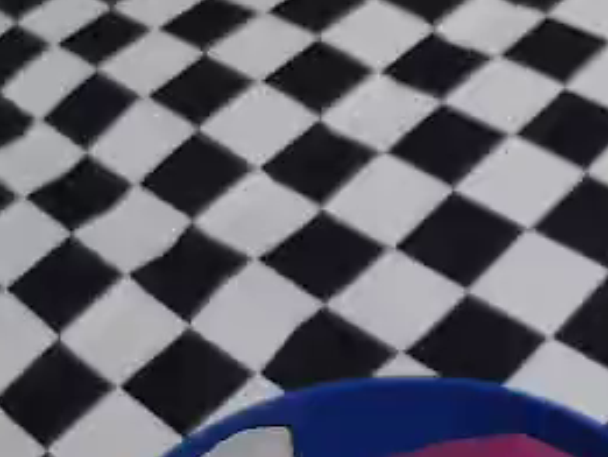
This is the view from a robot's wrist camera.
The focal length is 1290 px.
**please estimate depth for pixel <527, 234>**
266 millimetres, roughly.

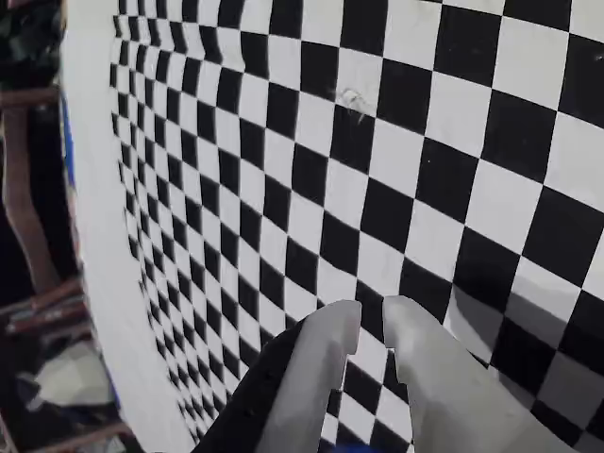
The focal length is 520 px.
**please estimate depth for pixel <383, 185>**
168 millimetres, roughly.

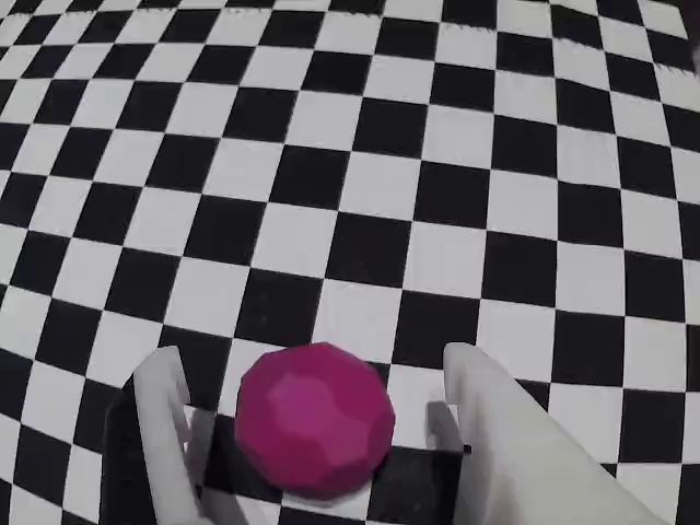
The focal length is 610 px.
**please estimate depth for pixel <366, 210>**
162 millimetres, roughly.

